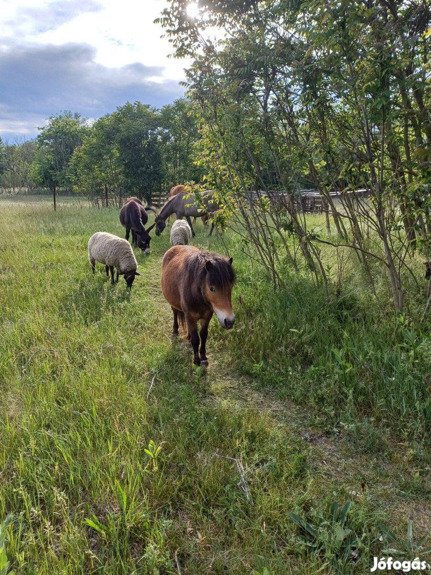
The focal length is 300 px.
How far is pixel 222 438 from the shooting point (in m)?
2.64

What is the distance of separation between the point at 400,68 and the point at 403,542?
13.4 ft

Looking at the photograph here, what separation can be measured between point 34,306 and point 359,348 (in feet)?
16.8

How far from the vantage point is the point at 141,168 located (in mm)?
23828

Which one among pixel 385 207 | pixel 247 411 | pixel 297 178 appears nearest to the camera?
pixel 247 411

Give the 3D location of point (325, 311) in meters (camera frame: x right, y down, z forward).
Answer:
(1.63, 0.36, 4.44)

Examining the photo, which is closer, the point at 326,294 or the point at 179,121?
the point at 326,294

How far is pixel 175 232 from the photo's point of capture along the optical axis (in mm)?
9281

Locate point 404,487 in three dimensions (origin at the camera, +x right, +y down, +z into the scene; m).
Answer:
(1.42, 1.50, 2.25)

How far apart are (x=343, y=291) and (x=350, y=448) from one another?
8.98 ft

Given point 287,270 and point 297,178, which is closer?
point 297,178

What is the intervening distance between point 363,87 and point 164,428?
141 inches

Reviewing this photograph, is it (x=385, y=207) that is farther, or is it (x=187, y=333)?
(x=187, y=333)

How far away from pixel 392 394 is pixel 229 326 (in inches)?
68.7

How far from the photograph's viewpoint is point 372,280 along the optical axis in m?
4.37

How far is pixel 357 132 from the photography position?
147 inches

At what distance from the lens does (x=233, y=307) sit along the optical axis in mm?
5117

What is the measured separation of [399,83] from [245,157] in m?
2.73

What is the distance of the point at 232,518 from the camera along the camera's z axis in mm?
1963

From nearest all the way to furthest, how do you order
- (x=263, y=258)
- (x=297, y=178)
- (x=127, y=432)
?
(x=127, y=432) → (x=297, y=178) → (x=263, y=258)

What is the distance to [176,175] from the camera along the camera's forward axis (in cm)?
2561

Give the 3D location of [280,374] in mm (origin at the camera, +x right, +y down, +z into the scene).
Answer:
(802, 1064, 3680)

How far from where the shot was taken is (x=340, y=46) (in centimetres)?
299
